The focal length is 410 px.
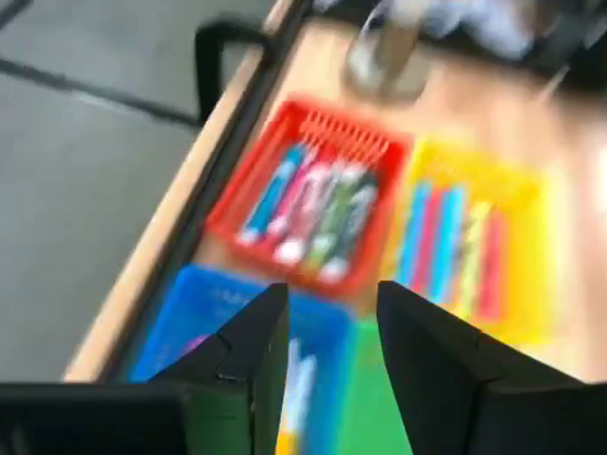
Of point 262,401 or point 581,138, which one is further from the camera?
point 581,138

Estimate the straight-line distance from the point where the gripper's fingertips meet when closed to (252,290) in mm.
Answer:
156

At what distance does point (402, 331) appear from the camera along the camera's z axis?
0.287 feet

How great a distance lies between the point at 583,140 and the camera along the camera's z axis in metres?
0.463

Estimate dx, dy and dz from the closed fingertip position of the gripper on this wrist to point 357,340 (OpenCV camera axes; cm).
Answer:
(2.5, 5.3, 15.4)

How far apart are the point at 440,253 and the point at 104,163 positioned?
134.0 cm

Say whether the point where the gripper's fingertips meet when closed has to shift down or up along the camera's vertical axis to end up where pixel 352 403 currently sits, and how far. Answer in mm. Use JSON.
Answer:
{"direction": "down", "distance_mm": 101}

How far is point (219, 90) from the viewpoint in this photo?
0.472 metres

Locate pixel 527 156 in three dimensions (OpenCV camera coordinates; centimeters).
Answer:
(24.0, -7.6, 43.8)

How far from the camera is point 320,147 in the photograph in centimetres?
37.3

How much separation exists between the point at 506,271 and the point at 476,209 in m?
0.062

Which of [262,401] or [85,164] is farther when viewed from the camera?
[85,164]

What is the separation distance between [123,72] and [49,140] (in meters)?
0.438

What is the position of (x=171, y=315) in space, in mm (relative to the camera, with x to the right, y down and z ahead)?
(-81, 54, 248)

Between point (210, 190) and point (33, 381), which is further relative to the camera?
point (33, 381)

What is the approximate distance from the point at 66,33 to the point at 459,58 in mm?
1859

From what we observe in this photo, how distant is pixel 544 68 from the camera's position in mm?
499

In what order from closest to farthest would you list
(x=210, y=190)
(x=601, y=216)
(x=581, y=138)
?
(x=210, y=190) < (x=601, y=216) < (x=581, y=138)

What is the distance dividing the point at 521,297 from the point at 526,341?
0.039 meters

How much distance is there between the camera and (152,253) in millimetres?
315

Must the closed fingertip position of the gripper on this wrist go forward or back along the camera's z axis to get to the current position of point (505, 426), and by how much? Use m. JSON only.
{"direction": "back", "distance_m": 0.056}

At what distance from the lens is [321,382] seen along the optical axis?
0.255 metres

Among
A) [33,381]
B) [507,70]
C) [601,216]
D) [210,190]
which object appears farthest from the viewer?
[33,381]

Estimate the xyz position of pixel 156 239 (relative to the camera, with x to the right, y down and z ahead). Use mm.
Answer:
(-116, 10, 322)

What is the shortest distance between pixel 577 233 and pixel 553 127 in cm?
14.6

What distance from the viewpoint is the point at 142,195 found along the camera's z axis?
132.9cm

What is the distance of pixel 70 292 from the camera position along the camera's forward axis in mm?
1123
